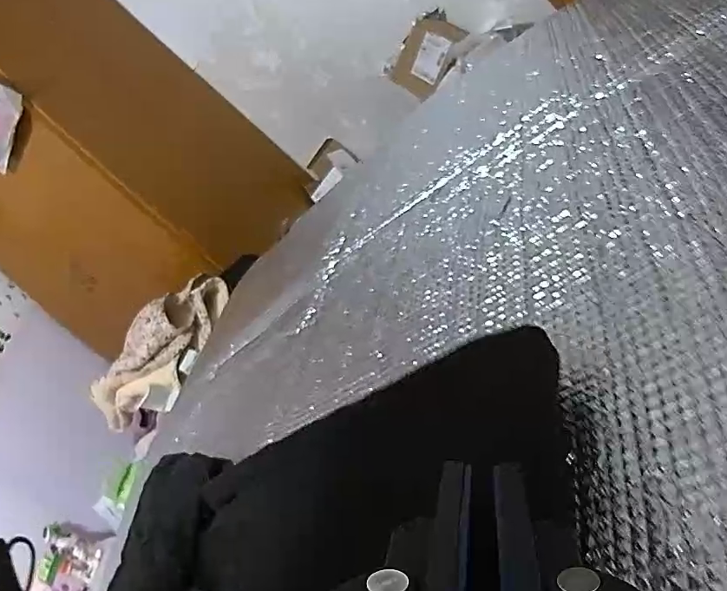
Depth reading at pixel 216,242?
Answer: Approximately 55.6 inches.
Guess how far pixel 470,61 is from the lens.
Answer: Approximately 46.2 inches.
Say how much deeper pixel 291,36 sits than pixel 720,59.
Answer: Approximately 49.2 inches.
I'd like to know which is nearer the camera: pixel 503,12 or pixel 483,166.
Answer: Pixel 483,166.
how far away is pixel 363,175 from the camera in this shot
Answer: Approximately 26.3 inches.
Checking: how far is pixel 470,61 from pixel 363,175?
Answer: Approximately 27.2 inches.
